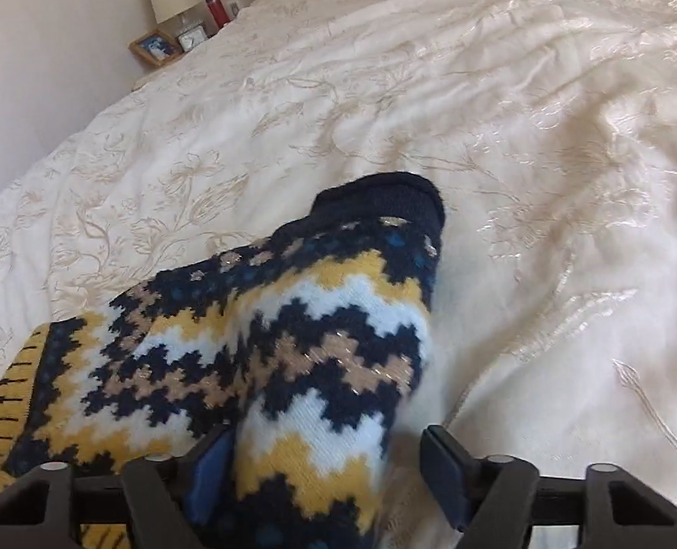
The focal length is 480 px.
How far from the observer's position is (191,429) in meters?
0.152

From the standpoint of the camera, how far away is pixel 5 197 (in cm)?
62.6

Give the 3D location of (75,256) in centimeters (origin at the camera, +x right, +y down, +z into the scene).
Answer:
(-24.2, -2.2, 39.5)

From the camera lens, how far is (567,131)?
27.6 centimetres

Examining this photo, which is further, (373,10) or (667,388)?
(373,10)

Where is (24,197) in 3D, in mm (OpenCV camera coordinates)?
(-455, -126, 585)

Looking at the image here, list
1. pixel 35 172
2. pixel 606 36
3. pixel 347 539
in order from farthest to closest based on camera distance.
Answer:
pixel 35 172 > pixel 606 36 > pixel 347 539

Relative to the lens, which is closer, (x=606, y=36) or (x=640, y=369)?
(x=640, y=369)

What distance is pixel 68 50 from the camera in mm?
1458

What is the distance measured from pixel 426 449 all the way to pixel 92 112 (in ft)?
6.104

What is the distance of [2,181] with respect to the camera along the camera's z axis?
124.1 cm

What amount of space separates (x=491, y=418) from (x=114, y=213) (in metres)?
0.412

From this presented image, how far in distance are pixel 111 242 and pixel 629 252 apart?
39.3 cm

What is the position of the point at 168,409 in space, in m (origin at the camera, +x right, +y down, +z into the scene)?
(-0.063, 0.049, 0.164)

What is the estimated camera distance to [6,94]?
4.057 ft

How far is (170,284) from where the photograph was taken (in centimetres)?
23.5

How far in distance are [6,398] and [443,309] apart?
0.739ft

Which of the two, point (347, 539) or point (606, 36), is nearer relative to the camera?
point (347, 539)

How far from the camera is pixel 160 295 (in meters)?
0.231

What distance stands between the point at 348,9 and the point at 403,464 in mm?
953

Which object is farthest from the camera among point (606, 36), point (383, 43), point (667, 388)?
point (383, 43)

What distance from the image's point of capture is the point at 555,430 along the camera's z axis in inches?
5.39

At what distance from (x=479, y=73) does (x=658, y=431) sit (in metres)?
0.344
